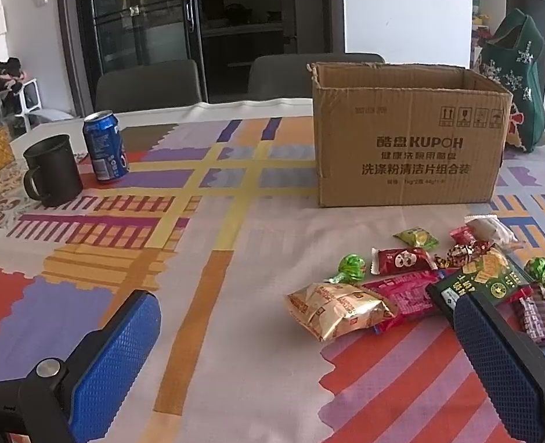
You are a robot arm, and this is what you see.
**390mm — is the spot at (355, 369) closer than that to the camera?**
yes

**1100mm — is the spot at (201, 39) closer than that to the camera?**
no

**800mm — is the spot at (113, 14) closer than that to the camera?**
no

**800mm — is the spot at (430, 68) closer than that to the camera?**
yes

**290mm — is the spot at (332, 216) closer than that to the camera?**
no

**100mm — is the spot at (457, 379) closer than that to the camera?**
no

